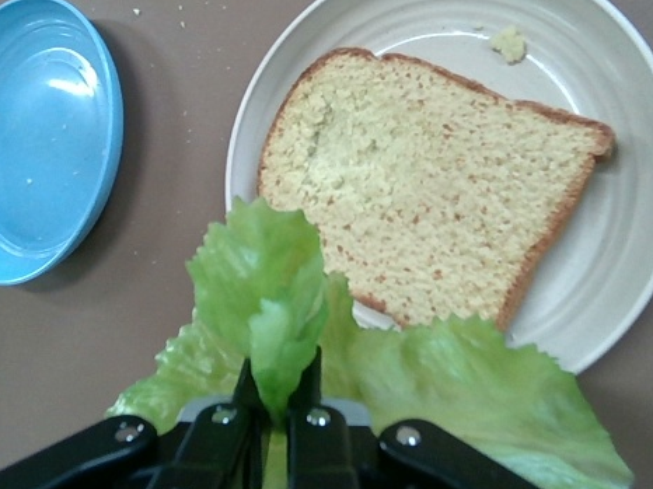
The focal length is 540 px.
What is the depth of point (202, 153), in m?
0.323
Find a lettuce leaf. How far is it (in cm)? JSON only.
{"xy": [268, 304], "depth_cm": 13.8}
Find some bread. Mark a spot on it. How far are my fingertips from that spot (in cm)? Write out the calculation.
Where the fingertips would meet: pixel (287, 379), depth ≈ 16.4 cm
Bread: pixel (439, 185), depth ≈ 23.2 cm
Forward = object depth - fingertip depth = 23.2 - 16.4 = 6.8 cm
Right of the fingertips ≈ 6.0 cm
Down from the fingertips ≈ -5.8 cm
Total distance = √(forward² + right² + down²) = √(6.8² + 6.0² + (-5.8)²) = 10.8 cm
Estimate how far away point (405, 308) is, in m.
0.231
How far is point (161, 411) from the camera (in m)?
0.147
